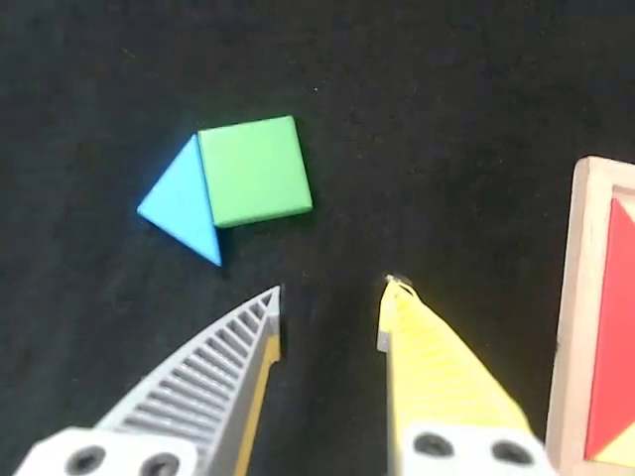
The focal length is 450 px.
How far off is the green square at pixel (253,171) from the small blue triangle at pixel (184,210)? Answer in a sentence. The distance separating the small blue triangle at pixel (184,210) and the green square at pixel (253,171) is roughly 2.8 cm.
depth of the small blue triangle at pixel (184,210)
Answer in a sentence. The distance from the camera to the small blue triangle at pixel (184,210) is 15.7 cm.
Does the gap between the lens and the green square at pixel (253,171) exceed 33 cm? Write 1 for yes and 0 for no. 0
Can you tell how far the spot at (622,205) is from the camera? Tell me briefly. The spot at (622,205) sits 17.6 cm from the camera.
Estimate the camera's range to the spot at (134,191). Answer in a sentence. In this image, the depth of the spot at (134,191) is roughly 16.4 cm.
